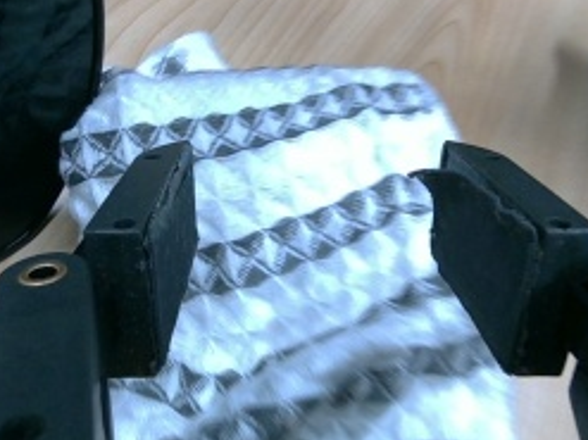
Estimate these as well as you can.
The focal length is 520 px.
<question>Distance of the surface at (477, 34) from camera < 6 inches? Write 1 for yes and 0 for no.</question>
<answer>0</answer>
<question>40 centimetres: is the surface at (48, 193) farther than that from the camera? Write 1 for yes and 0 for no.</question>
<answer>0</answer>
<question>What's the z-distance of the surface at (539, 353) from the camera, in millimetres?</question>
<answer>~83 millimetres</answer>
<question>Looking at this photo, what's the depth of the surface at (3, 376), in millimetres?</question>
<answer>~52 millimetres</answer>
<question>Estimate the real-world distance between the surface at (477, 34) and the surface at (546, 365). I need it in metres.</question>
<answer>~0.225 metres</answer>
